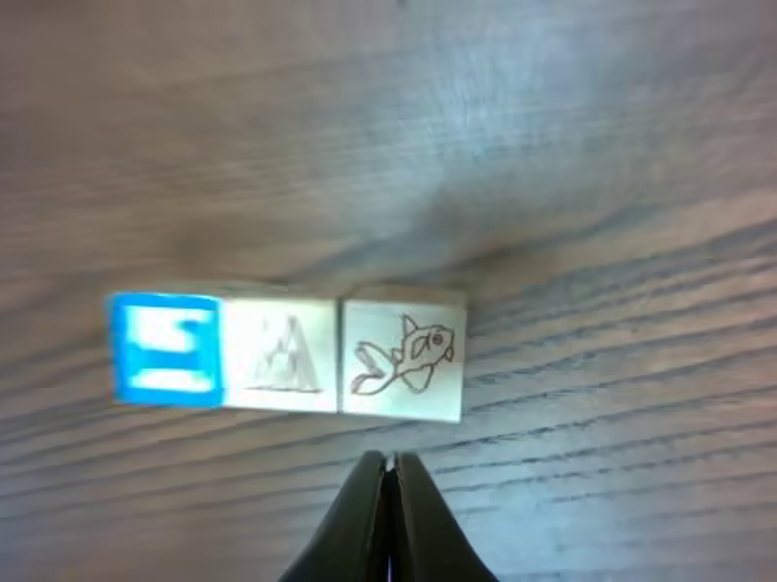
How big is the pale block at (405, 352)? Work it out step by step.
Real span ≈ 3.0 cm
Opposite edges: (341, 349), (464, 356)
Span in the image = sqrt((464 - 341)^2 + (356 - 349)^2) = 123 px
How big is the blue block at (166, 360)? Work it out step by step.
Real span ≈ 3.0 cm
Opposite edges: (166, 295), (166, 404)
Span in the image = 404 - 295 = 109 px
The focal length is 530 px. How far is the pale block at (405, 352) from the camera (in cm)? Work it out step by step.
Depth = focal length * real span / span in the image = 530 * 3.0 / 123 = 12.9 cm
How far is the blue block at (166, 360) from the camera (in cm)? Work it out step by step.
Depth = focal length * real span / span in the image = 530 * 3.0 / 109 = 14.6 cm
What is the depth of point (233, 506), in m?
0.177
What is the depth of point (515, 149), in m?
0.146
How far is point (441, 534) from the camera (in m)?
0.064
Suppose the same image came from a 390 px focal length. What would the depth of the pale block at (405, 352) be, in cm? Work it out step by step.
Depth = focal length * real span / span in the image = 390 * 3.0 / 123 = 9.5 cm
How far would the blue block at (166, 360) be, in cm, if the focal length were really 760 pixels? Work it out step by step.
Depth = focal length * real span / span in the image = 760 * 3.0 / 109 = 20.9 cm
